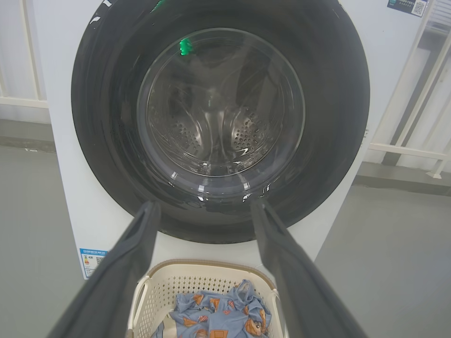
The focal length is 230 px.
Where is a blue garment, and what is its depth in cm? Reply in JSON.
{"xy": [209, 313], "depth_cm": 50.6}
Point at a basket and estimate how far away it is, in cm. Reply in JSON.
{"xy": [182, 276], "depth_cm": 54.1}
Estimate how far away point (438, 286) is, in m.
0.710
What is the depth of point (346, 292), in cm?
66.4
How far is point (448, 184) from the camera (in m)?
1.298
